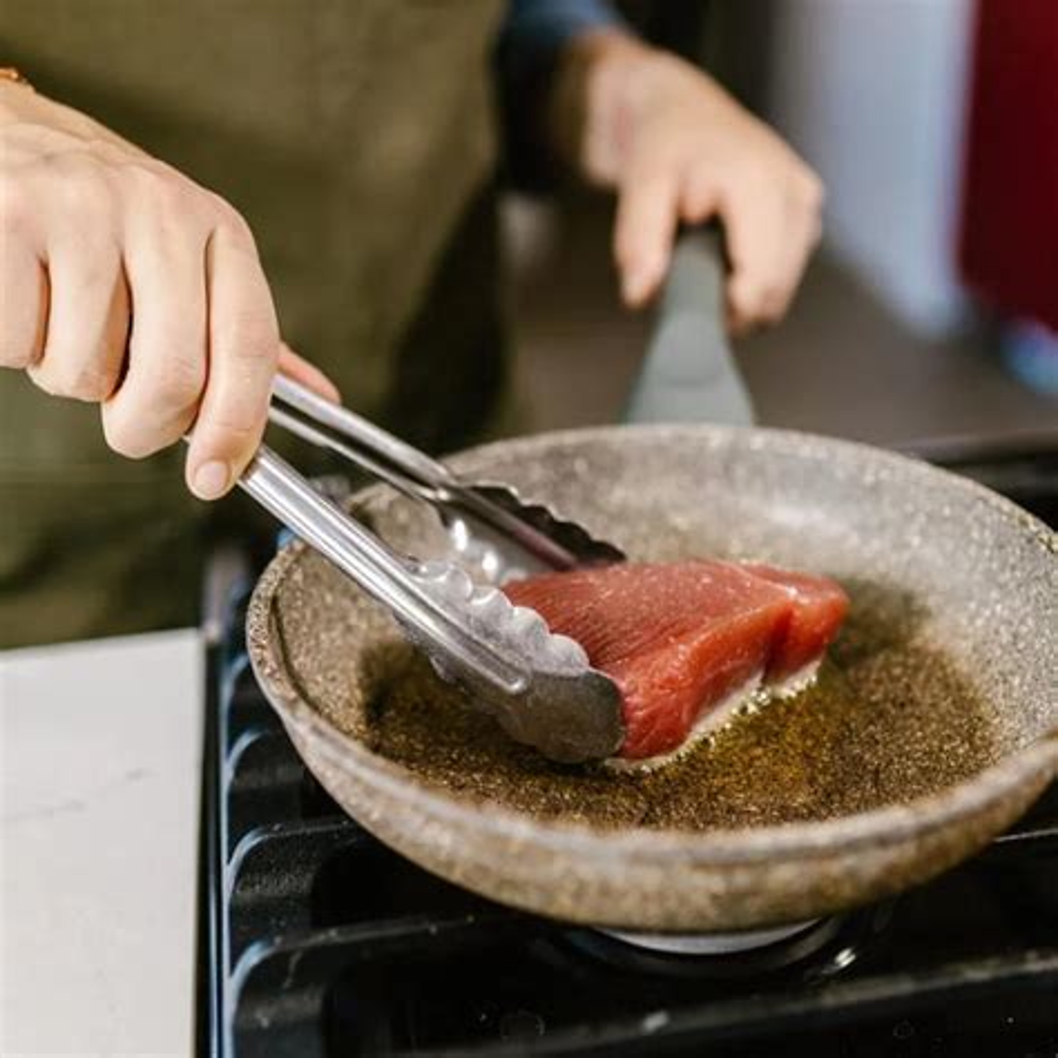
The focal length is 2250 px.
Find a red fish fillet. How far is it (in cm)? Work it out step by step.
Pixel: (688, 637)
Edges: (514, 601), (835, 632)
Size in pixels = √((835 - 514)² + (632 - 601)²) = 322 px
True size ≈ 10.7 cm
Depth = focal length · true size / size in pixels = 2250 · 10.7 / 322 = 74.8 cm
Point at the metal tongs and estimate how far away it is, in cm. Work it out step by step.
Pixel: (445, 590)
Edges: (275, 402), (619, 737)
Size in pixels = √((619 - 275)² + (737 - 402)²) = 480 px
True size ≈ 14.9 cm
Depth = focal length · true size / size in pixels = 2250 · 14.9 / 480 = 69.8 cm
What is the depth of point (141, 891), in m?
0.721
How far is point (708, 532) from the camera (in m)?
0.854
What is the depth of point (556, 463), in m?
0.844
